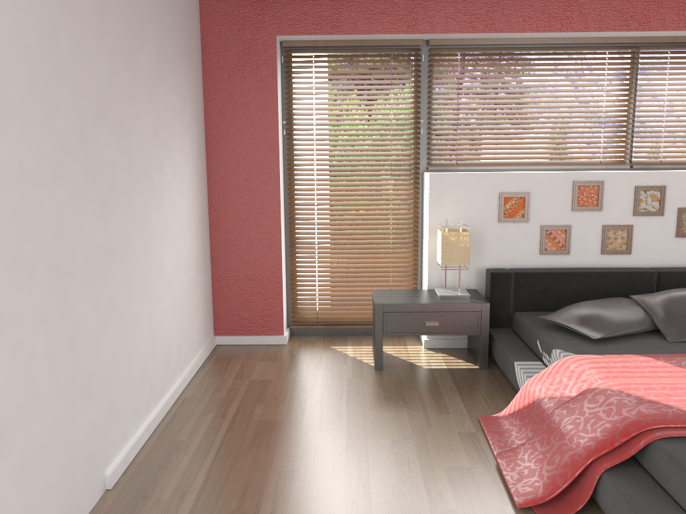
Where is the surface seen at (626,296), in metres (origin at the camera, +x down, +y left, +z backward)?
(0.25, -1.84, -3.85)

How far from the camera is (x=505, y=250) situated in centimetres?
400

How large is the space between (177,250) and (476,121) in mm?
2226

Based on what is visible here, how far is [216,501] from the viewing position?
228cm

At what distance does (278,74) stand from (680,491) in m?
3.25

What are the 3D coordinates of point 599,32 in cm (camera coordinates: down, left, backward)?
(-147, -168, -388)

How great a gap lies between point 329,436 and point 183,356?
1119 mm

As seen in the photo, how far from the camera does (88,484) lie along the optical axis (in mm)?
2212

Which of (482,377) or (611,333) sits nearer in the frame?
(611,333)

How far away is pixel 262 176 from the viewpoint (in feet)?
13.3

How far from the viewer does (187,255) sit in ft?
11.7

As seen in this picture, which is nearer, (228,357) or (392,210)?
(228,357)

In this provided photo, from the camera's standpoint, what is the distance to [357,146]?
424cm

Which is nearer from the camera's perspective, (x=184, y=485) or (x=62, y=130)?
(x=62, y=130)

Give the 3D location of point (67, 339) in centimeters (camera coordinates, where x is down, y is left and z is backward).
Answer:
(29, 95, -205)

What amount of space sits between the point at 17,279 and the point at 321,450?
1.50 meters

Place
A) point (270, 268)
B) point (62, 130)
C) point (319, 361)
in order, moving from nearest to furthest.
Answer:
point (62, 130), point (319, 361), point (270, 268)

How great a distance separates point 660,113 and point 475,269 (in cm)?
173

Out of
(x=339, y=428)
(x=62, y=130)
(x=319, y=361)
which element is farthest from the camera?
(x=319, y=361)

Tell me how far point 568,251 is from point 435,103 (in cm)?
136

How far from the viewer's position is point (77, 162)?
7.00ft

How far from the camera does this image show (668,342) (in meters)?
3.19

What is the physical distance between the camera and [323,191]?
430cm
